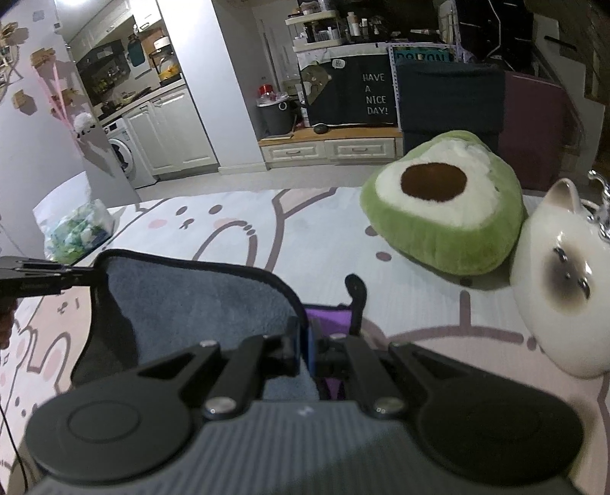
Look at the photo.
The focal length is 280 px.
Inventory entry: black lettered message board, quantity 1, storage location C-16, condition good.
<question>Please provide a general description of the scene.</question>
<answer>A dark gripper extends over a surface covered with a cartoon-patterned sheet, on which lie plush toys and a dark grey fabric item with black edging. Another dark tool reaches in from the left and holds the fabric. Behind the surface are a kitchen area, cabinets and a board with lettering.</answer>
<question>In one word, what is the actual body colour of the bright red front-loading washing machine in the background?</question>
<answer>White.</answer>
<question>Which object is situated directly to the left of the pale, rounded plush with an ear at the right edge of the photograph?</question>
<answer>A green plush shaped like a halved avocado is directly to its left.</answer>
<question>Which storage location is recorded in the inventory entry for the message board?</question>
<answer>Location C-16.</answer>
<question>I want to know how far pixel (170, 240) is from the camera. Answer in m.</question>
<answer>0.426</answer>
